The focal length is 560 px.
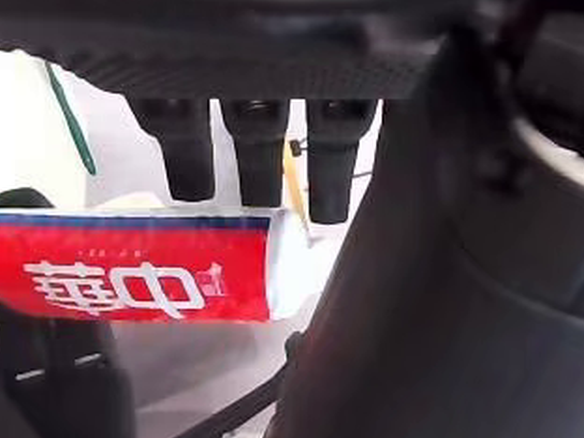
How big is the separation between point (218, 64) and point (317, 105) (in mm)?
51

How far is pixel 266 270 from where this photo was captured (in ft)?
0.453

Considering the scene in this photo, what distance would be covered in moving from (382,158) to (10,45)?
0.044 meters

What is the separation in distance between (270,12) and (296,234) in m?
0.092

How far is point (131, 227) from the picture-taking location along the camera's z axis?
14.2 cm

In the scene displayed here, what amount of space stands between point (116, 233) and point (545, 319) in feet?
0.366

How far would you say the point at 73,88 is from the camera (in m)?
0.659

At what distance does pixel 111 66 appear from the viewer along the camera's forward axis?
0.226ft

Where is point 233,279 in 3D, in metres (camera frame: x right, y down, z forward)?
(-0.015, 0.016, 0.140)

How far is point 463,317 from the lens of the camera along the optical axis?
2.34 inches

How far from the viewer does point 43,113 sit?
595 millimetres

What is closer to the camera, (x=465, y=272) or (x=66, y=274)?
(x=465, y=272)

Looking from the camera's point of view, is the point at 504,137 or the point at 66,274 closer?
the point at 504,137

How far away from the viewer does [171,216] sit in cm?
14.2

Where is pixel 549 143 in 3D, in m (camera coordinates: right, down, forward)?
(0.024, -0.007, 0.051)

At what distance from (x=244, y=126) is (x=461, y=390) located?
8.3cm

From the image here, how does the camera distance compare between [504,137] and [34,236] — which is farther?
[34,236]

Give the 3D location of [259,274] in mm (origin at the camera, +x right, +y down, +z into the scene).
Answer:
(-8, 14, 138)

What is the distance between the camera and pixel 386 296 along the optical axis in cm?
6.7

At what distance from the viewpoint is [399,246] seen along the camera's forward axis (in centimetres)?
6.4
